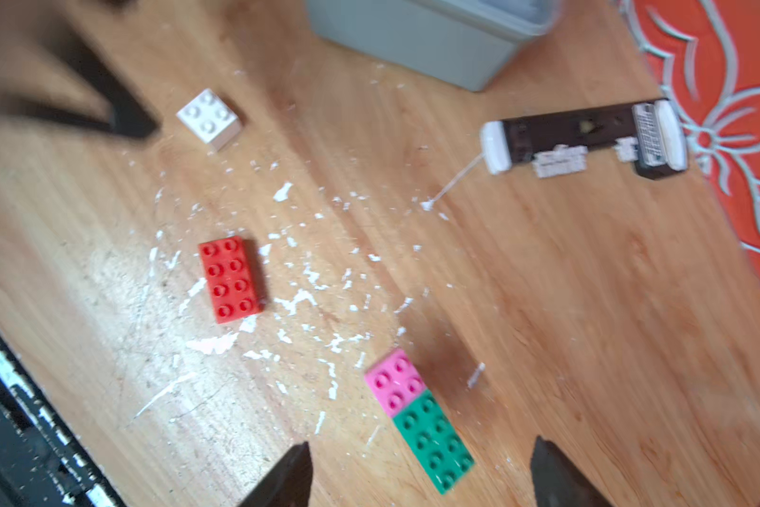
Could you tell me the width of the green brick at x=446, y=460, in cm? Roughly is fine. It's about 3 centimetres across.
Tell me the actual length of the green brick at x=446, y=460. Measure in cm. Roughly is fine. Maybe 6 centimetres.
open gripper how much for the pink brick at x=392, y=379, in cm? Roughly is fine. Around 3 centimetres, I'd say.
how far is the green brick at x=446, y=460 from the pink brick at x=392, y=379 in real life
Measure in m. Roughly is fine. approx 0.07 metres
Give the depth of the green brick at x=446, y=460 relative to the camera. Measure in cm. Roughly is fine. I'd say 22 centimetres.
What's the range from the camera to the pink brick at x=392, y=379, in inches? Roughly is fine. I'd estimate 8 inches.
